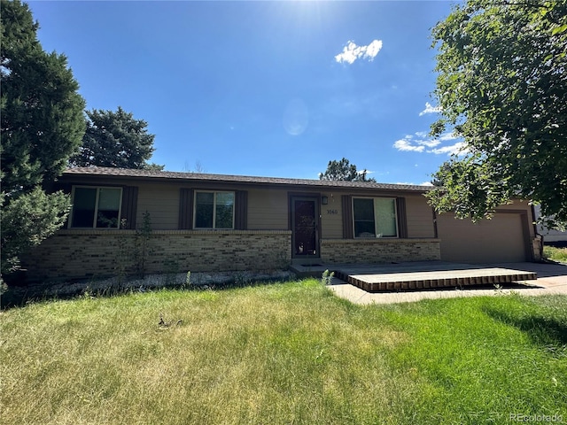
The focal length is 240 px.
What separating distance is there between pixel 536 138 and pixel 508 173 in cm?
81

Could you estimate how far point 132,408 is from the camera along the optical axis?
74.6 inches

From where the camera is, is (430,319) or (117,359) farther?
(430,319)

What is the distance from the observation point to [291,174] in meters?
13.7

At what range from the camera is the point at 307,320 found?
3.82 meters

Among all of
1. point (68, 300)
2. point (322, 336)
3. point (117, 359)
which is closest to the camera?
point (117, 359)

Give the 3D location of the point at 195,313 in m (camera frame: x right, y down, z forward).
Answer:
(-1.55, 1.78, 4.17)

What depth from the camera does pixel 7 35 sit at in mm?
5586

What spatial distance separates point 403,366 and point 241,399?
5.59 feet

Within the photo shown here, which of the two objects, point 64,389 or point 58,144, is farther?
point 58,144

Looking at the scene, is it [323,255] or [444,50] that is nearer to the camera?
[444,50]

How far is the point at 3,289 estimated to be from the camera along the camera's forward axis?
14.9ft

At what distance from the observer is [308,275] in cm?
743

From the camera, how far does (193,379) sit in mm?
2299

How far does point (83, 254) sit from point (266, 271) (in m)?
5.74

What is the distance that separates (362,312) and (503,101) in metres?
3.79

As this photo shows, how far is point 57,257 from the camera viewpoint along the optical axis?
23.6 feet

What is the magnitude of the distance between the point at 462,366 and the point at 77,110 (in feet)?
32.1

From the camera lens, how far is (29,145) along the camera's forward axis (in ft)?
17.8

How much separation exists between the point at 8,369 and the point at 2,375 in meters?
0.13

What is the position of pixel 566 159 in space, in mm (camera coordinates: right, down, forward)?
(3191, -594, 2678)

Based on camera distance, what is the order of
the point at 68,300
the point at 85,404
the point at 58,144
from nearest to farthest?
1. the point at 85,404
2. the point at 68,300
3. the point at 58,144

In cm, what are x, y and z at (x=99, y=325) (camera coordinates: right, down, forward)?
(-281, 173, 363)
